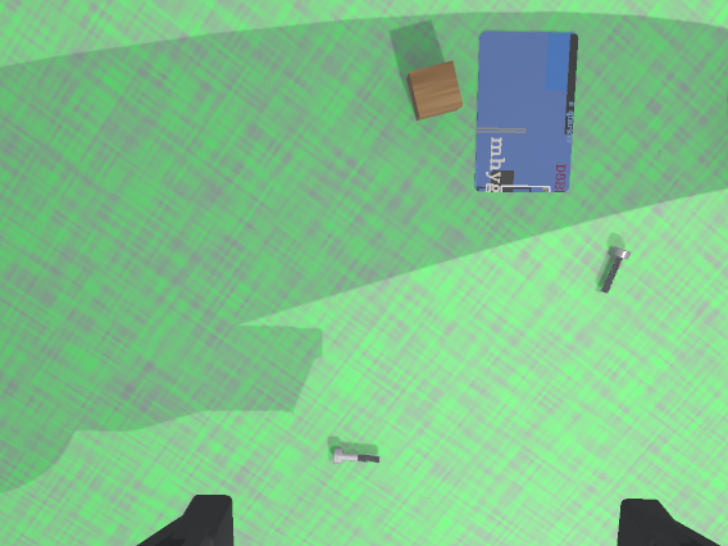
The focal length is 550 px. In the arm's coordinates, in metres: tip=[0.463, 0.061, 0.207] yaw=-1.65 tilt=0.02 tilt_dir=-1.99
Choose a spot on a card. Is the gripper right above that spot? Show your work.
Card: at (526, 110)
Where the gripper would land: (394, 300)
Error right in the picture ≈ 0.071 m
Error up in the picture ≈ 0.109 m
Picture right, in the arm's axes = (cos(yaw), sin(yaw)) = (cos(-1.65), sin(-1.65)) = (-0.079, -0.997)
Picture up, in the arm's axes = (-sin(yaw), cos(yaw)) = (0.997, -0.079)
Move = error right × picture right + error up × picture up = 0.071 × (-0.079, -0.997) + 0.109 × (0.997, -0.079) = (0.103, -0.079) m
Target = tip + move = (0.463, 0.061) + (0.103, -0.079) = (0.566, -0.018) m
Length of the move = √(0.103² + (-0.079)²) = 0.130 m
Lined up (within 0.02 m)? 0.130 ≥ 0.02, so no
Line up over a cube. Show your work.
Cube: at (435, 90)
Where the gripper would land: (394, 300)
Error right in the picture ≈ 0.017 m
Error up in the picture ≈ 0.116 m
Picture right, in the arm's axes = (cos(yaw), sin(yaw)) = (cos(-1.65), sin(-1.65)) = (-0.079, -0.997)
Picture up, in the arm's axes = (-sin(yaw), cos(yaw)) = (0.997, -0.079)
Move = error right × picture right + error up × picture up = 0.017 × (-0.079, -0.997) + 0.116 × (0.997, -0.079) = (0.114, -0.026) m
Target = tip + move = (0.463, 0.061) + (0.114, -0.026) = (0.577, 0.035) m
Length of the move = √(0.114² + (-0.026)²) = 0.117 m
Lined up before the move (within 0.02 m)? 0.117 ≥ 0.02, so no
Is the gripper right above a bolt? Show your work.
Bolt: at (353, 456)
Where the gripper would land: (394, 300)
Error right in the picture ≈ -0.023 m
Error up in the picture ≈ -0.096 m
Picture right, in the arm's axes = (cos(yaw), sin(yaw)) = (cos(-1.65), sin(-1.65)) = (-0.079, -0.997)
Picture up, in the arm's axes = (-sin(yaw), cos(yaw)) = (0.997, -0.079)
Move = error right × picture right + error up × picture up = -0.023 × (-0.079, -0.997) + (-0.096) × (0.997, -0.079) = (-0.094, 0.031) m
Target = tip + move = (0.463, 0.061) + (-0.094, 0.031) = (0.369, 0.092) m
Length of the move = √((-0.094)² + 0.031²) = 0.099 m
Lined up (within 0.02 m)? 0.099 ≥ 0.02, so no
